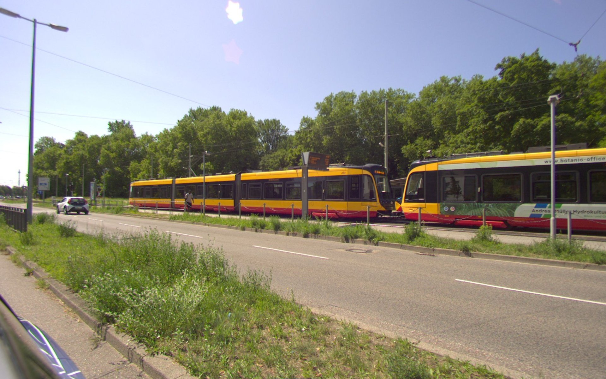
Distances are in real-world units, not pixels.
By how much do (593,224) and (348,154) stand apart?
48.5 metres

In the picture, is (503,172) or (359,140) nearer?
(503,172)

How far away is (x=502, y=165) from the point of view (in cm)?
1379

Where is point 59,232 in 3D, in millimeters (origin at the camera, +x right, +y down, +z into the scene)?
(-8645, 1562, 11399)

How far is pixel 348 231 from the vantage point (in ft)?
37.6

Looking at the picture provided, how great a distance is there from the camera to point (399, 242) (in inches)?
403

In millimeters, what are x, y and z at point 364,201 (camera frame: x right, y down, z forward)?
(3854, 756, 18303)

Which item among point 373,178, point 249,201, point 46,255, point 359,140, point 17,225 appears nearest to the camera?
point 46,255

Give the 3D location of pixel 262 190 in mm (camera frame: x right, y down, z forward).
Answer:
(-3182, 201, 27616)

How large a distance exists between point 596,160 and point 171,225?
19.7 meters

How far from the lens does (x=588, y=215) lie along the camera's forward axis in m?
12.0

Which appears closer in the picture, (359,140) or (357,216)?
(357,216)

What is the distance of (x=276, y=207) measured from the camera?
23.0 meters

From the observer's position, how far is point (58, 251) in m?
7.44

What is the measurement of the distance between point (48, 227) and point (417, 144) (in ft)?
192

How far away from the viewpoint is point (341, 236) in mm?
11621

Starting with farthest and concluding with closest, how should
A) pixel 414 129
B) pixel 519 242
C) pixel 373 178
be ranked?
pixel 414 129, pixel 373 178, pixel 519 242

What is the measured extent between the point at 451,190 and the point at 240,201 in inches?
617

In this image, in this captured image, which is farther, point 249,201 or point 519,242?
point 249,201

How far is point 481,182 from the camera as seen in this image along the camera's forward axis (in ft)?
46.8

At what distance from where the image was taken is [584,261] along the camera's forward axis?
7217 millimetres

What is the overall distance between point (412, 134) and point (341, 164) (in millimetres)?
42677

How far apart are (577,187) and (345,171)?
10806 millimetres
